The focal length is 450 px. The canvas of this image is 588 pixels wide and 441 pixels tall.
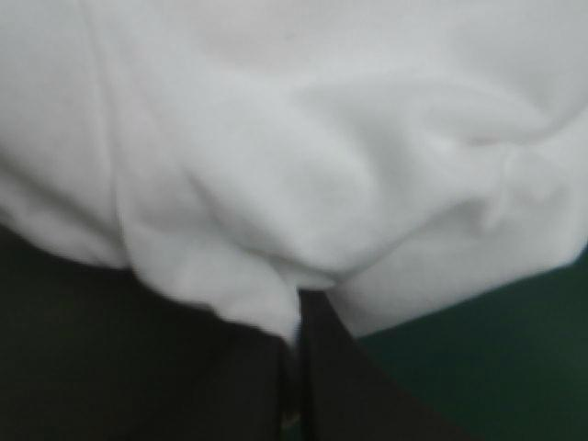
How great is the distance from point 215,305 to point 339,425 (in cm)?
4.7

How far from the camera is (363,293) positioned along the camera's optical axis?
125 millimetres

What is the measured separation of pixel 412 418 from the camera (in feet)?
0.208

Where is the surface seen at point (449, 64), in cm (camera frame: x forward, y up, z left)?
(11.8, 3.4, -4.1)

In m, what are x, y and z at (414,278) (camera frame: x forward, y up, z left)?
(0.126, -0.022, -0.034)

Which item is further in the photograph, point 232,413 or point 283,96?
point 283,96

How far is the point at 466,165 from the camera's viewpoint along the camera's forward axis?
0.119 metres

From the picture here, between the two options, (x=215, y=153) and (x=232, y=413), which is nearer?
(x=232, y=413)

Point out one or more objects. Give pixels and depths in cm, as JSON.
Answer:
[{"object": "T-shirt", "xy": [303, 165], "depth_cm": 10.8}]

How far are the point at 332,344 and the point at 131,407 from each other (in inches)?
2.60

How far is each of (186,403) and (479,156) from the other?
0.312 feet

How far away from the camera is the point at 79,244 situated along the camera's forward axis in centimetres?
10.3

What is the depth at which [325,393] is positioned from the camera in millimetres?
70

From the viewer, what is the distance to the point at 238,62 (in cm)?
10.5

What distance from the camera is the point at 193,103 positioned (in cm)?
10.0

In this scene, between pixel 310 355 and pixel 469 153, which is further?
pixel 469 153

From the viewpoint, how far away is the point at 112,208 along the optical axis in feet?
0.328

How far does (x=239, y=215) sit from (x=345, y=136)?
0.108ft
